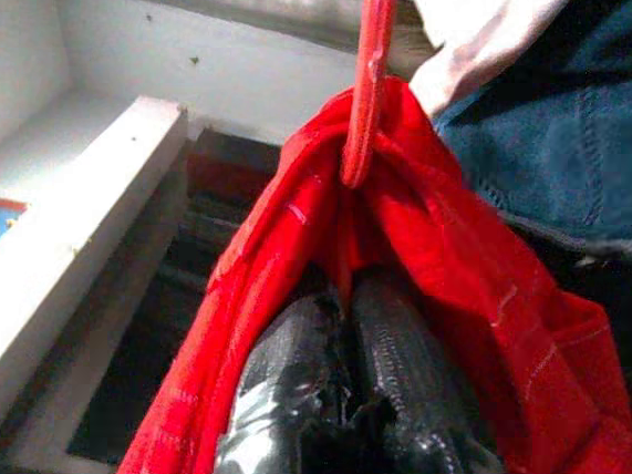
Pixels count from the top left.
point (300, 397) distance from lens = 2.3 inches.
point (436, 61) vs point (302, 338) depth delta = 6.6 inches.
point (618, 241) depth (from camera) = 7.5 inches.
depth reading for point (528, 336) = 3.2 inches.
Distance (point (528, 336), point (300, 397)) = 1.9 inches.
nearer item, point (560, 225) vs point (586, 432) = Point (586, 432).
